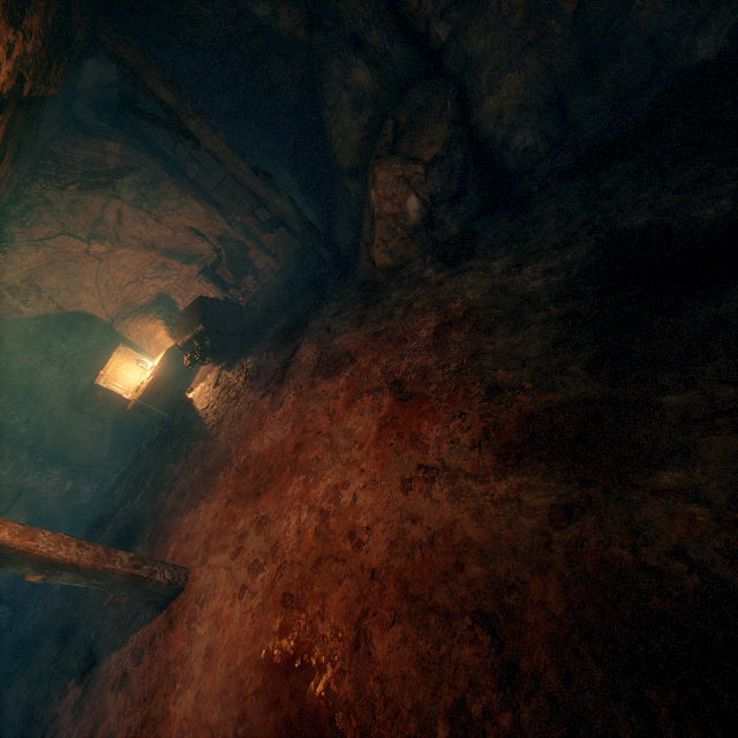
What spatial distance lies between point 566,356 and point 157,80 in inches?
250

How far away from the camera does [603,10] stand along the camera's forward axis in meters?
3.77

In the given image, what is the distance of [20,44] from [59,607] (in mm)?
8608

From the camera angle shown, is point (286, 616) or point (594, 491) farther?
point (286, 616)

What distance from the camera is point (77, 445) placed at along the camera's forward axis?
10.9 metres

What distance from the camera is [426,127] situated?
429 centimetres

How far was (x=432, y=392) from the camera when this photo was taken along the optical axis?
329 cm

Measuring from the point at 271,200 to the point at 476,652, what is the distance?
6486mm

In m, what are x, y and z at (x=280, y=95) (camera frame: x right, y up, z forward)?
(-1.58, 4.90, 6.60)

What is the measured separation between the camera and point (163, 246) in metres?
11.4

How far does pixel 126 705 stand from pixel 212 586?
1.49 m

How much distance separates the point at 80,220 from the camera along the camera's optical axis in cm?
955

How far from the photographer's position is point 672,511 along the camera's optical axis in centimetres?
172

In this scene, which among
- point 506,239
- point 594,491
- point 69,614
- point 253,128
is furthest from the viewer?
point 253,128

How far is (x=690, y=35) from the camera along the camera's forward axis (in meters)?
3.34

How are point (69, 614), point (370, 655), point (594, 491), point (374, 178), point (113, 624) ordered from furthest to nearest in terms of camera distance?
point (69, 614)
point (113, 624)
point (374, 178)
point (370, 655)
point (594, 491)

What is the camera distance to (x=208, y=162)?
8.88m

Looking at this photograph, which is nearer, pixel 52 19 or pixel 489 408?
pixel 489 408

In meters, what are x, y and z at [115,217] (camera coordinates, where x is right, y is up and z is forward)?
(-6.93, 4.15, 10.10)

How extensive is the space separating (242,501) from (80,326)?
10.6m

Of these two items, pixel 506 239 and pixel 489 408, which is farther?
pixel 506 239

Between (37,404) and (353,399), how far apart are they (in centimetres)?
1156

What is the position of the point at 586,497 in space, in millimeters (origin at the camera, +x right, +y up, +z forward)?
(1180, -698, 2004)
